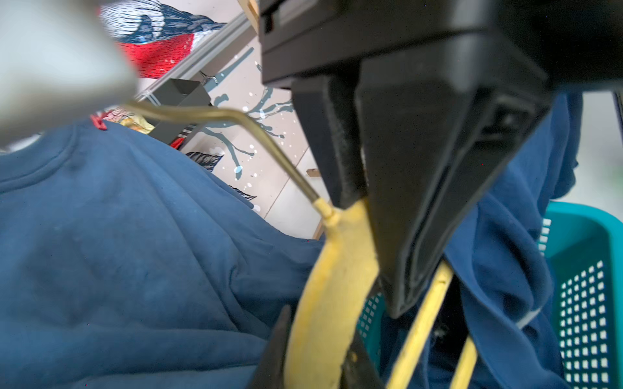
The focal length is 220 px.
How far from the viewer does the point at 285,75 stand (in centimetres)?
6.6

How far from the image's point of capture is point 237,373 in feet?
0.48

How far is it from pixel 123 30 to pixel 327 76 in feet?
2.16

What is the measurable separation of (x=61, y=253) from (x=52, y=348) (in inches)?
2.78

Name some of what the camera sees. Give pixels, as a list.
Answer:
- brass hook (270,140)

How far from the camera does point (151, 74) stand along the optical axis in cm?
51.7

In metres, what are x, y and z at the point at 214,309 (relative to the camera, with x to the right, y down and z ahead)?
(-0.106, 0.125, 0.244)

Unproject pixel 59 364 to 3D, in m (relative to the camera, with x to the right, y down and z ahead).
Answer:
(-0.113, 0.074, 0.099)

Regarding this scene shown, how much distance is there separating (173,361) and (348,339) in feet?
0.45

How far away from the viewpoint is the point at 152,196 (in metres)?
0.28

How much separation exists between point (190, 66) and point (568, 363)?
76.9 centimetres

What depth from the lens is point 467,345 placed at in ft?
0.36

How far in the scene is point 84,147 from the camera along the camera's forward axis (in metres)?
0.24

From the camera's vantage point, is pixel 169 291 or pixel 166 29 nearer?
pixel 169 291

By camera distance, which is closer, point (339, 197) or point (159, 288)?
point (339, 197)

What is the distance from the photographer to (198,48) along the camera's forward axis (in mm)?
581

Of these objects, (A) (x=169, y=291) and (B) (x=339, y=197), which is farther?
(A) (x=169, y=291)

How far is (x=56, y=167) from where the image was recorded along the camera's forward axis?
18.9 centimetres
